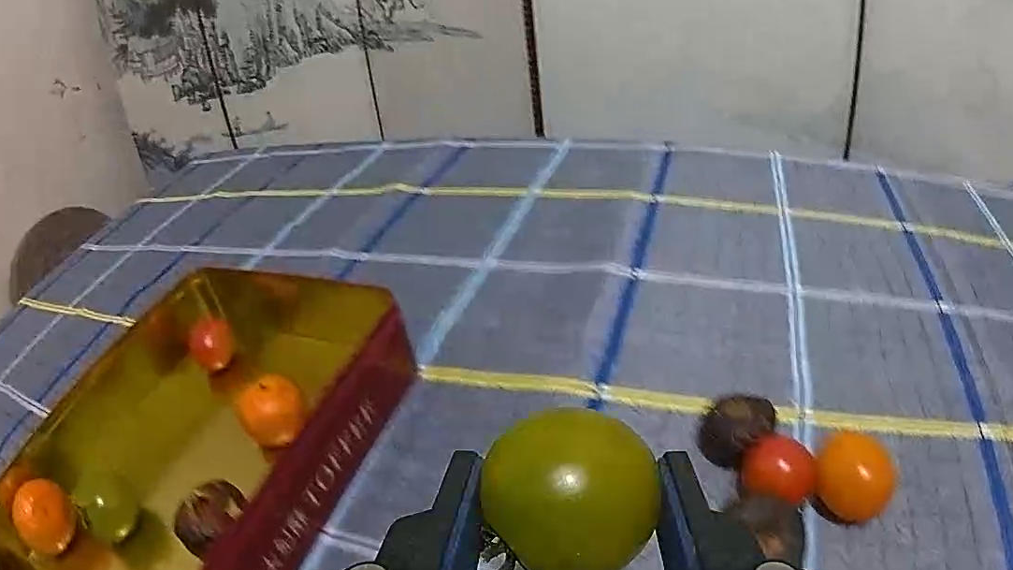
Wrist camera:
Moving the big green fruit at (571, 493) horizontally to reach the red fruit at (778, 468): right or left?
right
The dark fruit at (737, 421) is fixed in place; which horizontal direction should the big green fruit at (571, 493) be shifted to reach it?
right
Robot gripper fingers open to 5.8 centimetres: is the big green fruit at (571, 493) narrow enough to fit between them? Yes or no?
Yes
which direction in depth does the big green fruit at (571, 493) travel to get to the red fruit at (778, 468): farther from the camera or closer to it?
farther
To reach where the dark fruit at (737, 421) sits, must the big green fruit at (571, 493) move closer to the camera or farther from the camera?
farther
